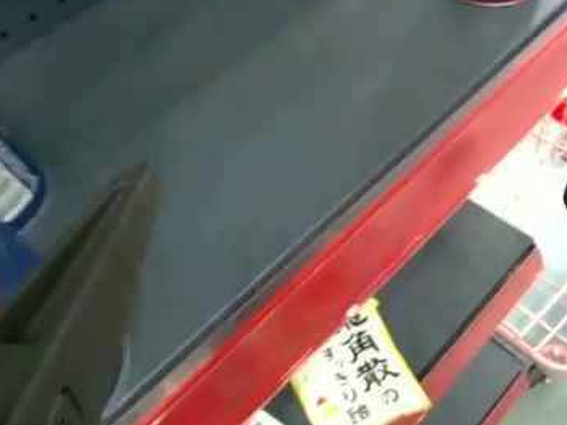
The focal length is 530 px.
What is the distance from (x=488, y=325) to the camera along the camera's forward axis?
65.0 centimetres

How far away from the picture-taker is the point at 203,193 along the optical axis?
0.938ft

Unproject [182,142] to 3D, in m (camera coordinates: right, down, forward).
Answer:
(-0.058, -0.041, 0.316)

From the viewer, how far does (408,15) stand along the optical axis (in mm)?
337

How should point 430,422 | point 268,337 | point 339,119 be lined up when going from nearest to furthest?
point 268,337, point 339,119, point 430,422

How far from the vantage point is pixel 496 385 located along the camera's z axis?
0.964m

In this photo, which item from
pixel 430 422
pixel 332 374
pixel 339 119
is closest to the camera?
pixel 339 119

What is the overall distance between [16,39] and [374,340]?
46.9 centimetres

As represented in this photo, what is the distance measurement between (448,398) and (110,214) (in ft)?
3.236

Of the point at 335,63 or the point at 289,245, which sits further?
the point at 335,63

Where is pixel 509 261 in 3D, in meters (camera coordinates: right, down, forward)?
(0.295, 0.065, 0.667)

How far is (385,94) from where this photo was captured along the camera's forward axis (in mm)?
297

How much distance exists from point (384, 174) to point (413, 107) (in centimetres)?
4.8

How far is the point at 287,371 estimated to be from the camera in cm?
25.9

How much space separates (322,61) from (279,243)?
0.443 ft

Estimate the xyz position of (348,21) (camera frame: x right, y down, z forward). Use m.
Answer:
(0.044, -0.127, 0.349)

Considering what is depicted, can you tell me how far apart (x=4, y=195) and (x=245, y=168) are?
12.4 cm

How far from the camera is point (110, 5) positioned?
1.441ft

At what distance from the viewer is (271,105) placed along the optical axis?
31.6cm

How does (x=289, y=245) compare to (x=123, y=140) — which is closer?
(x=289, y=245)

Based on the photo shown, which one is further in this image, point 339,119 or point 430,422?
point 430,422

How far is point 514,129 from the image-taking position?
0.306 m

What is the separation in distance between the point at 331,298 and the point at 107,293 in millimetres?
174
